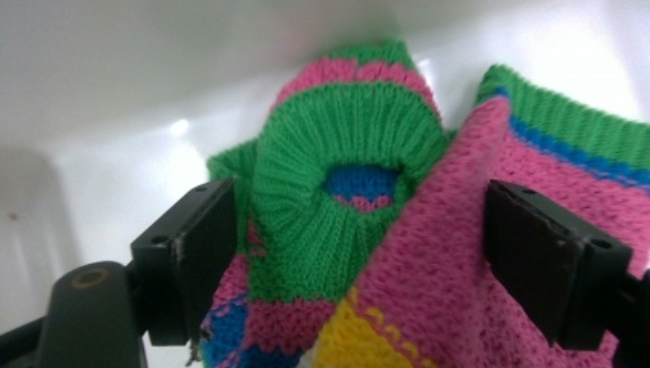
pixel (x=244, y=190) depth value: 0.10 metres
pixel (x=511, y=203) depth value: 0.08 metres
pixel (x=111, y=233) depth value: 0.12 metres
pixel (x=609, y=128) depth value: 0.10 metres
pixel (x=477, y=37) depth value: 0.12 metres
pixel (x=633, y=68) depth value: 0.13 metres
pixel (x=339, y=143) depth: 0.09 metres
